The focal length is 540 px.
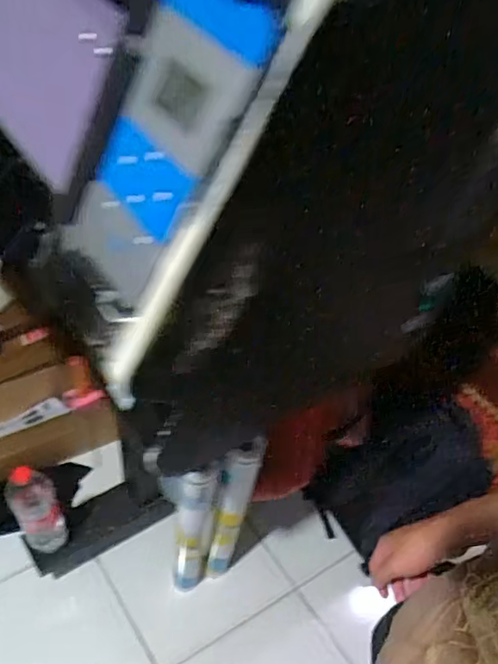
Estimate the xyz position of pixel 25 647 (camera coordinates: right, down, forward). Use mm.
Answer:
(-541, 765, 1119)

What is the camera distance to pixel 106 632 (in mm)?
1186

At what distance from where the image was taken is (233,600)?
1252 millimetres

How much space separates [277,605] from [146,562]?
1.128 feet

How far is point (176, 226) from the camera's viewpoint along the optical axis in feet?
1.22

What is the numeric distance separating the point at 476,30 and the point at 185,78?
0.23 m

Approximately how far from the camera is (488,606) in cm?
35.9

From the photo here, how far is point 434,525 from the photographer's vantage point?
59.4 cm

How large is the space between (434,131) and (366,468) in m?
0.95

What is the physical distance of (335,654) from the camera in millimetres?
1226

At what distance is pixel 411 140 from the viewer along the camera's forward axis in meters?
0.55

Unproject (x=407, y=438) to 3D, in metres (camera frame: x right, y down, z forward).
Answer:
(0.364, 0.266, 1.297)

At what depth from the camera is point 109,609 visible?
1206 millimetres

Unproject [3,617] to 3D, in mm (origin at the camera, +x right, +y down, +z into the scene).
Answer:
(-597, 696, 1132)

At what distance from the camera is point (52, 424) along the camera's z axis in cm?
126.8

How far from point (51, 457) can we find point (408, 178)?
1.10 meters
